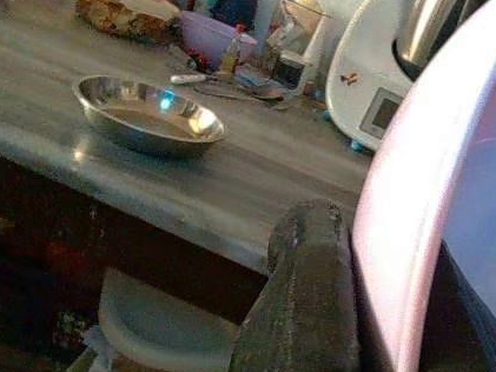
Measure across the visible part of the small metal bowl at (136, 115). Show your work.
Physical span ≈ 12.6 cm
Edges: (82, 103), (222, 136)
Span in the image = √((222 - 82)² + (136 - 103)²) = 144 px
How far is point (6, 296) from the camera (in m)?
0.98
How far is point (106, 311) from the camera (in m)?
0.83
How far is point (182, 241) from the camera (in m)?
0.37
